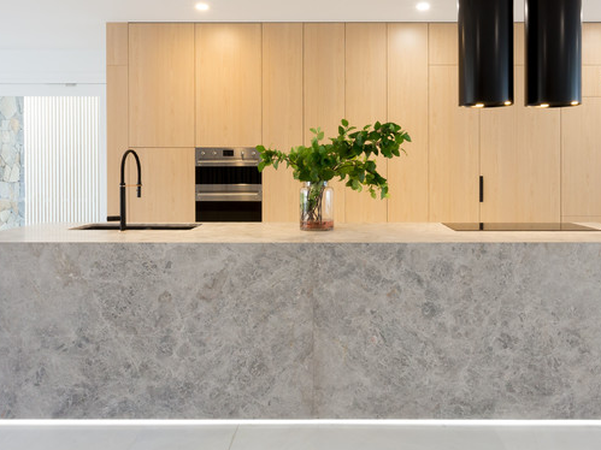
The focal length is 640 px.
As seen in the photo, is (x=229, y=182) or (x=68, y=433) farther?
(x=229, y=182)

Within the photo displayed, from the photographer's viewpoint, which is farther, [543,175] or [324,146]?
[543,175]

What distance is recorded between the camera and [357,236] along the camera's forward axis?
2.82 m

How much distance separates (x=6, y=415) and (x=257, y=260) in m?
1.21

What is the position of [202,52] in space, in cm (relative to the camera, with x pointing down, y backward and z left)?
(-132, -484, 74)

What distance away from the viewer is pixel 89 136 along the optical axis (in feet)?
20.0

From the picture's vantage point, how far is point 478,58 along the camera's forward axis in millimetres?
3344

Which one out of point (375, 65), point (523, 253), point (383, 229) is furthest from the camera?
point (375, 65)

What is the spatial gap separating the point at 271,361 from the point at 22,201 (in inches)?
171

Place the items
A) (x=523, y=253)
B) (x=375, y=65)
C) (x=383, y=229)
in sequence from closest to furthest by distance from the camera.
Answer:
1. (x=523, y=253)
2. (x=383, y=229)
3. (x=375, y=65)

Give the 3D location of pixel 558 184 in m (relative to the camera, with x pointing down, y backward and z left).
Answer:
(-0.31, -4.83, -1.96)

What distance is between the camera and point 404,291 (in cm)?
265

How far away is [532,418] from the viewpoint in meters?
2.69

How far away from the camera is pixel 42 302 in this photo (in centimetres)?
266

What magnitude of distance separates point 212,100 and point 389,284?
2734mm

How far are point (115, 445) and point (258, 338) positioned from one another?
0.67 m

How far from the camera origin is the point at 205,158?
193 inches

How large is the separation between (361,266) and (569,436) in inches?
41.8

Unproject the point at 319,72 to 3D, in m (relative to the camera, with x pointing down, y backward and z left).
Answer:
(-1.16, -4.81, -0.15)

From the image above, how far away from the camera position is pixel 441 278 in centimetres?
264

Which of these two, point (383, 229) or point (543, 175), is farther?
point (543, 175)

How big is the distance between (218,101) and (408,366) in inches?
113

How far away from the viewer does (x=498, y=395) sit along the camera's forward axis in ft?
8.80
